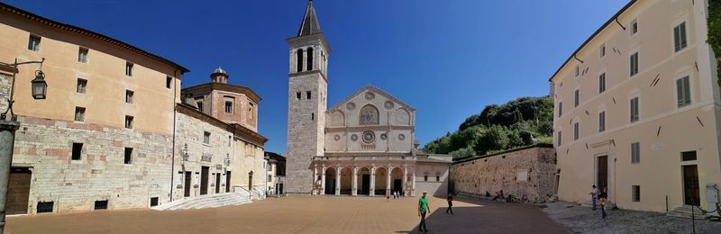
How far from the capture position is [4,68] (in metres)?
16.2

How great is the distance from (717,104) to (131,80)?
84.7 feet

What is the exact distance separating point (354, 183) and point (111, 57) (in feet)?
114

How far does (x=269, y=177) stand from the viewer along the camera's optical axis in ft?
160

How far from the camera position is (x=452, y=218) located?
68.1 ft

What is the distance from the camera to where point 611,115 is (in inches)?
824

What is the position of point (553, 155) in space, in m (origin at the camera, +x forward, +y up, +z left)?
(30.02, -2.85, -14.39)

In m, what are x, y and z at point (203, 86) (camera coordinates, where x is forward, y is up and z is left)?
(36.94, 2.77, 14.41)

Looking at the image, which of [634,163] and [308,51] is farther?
[308,51]

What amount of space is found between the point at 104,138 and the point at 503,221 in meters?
19.8

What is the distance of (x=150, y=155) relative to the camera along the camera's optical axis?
2247 centimetres

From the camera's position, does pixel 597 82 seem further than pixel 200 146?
No

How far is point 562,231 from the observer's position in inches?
606

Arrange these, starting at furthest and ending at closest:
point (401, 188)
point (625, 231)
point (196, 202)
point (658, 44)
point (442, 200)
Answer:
point (401, 188) > point (442, 200) > point (196, 202) > point (658, 44) > point (625, 231)

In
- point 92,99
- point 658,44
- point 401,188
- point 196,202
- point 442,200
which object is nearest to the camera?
point 658,44

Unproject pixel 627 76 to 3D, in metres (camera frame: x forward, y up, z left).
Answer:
(19.28, 1.92, -12.78)

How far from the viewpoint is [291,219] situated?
19312mm

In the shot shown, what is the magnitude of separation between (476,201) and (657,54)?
915 inches

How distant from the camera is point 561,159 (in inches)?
1126

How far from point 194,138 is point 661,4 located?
2603 centimetres

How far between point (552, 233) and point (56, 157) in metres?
21.0

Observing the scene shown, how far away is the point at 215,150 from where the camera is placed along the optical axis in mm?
29828

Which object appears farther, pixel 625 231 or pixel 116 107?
pixel 116 107
